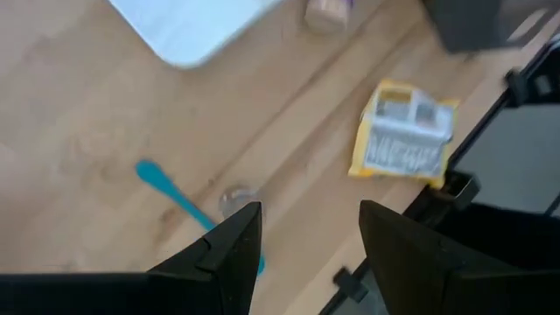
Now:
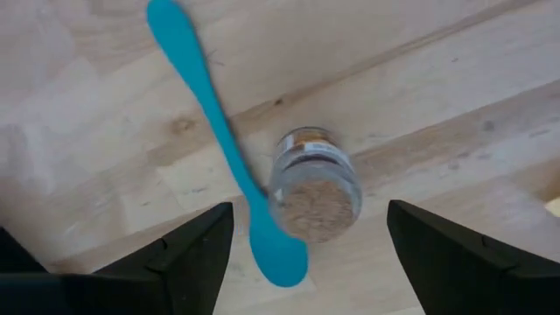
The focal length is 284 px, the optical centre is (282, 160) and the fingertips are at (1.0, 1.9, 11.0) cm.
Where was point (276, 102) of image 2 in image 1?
[210, 182]
